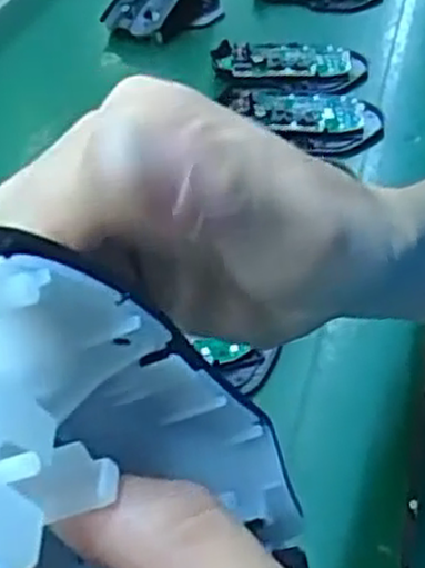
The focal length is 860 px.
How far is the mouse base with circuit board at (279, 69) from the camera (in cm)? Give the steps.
Opposite edges: (211, 62), (368, 70)
Real span ≈ 11.8 cm
Span in pixels = √((368 − 211)² + (70 − 62)²) = 157 px
Depth = focal length × real span ÷ span in pixels = 860 × 11.8 ÷ 157 = 64.6 cm
